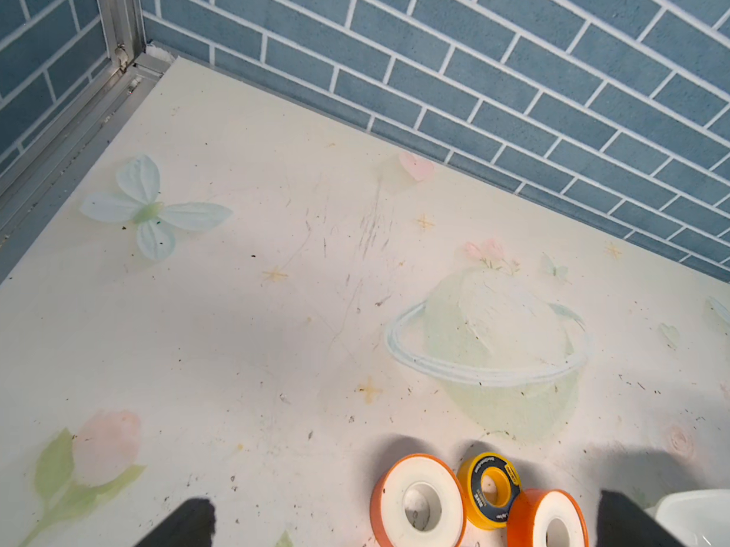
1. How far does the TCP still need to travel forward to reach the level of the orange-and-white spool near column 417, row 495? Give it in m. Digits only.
0.155
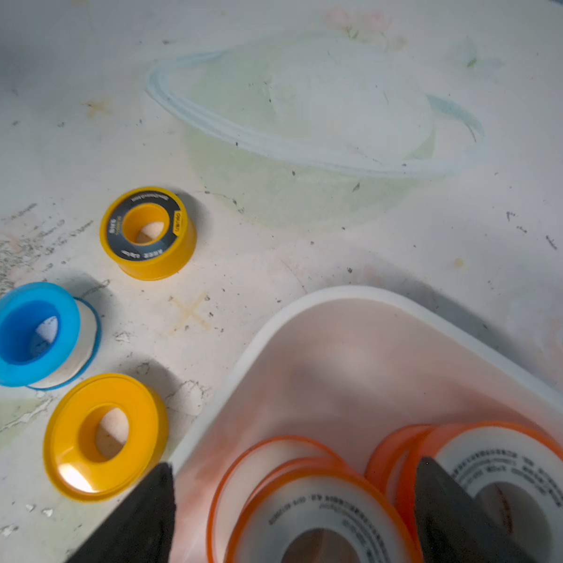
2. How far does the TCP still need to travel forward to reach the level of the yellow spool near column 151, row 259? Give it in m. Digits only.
0.114
